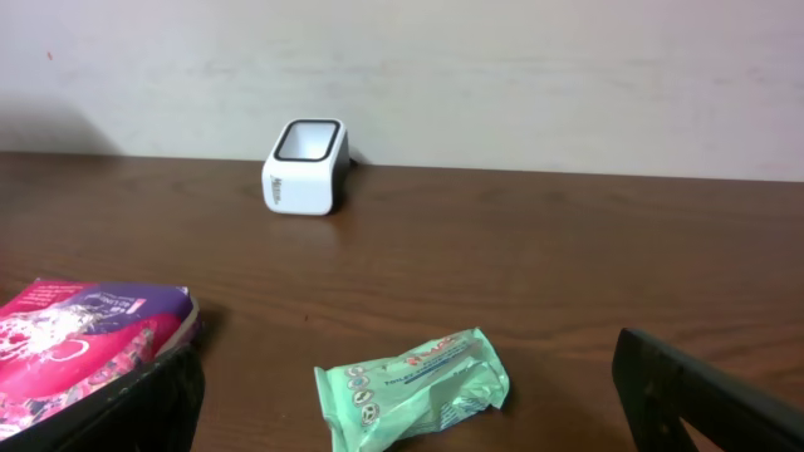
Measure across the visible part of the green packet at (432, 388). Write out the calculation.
True span ≈ 11.6 cm
Endpoints: (323, 416), (504, 370)
Span in pixels = √((504 - 323)² + (416 - 370)²) = 187 px
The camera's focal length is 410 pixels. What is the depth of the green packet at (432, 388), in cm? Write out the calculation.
Depth = focal length × true span / span in pixels = 410 × 11.6 / 187 = 25.4 cm
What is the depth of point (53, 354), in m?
0.243
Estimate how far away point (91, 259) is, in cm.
43.5
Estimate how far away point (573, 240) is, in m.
0.433
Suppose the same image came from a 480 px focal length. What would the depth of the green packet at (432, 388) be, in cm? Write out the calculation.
Depth = focal length × true span / span in pixels = 480 × 11.6 / 187 = 29.8 cm
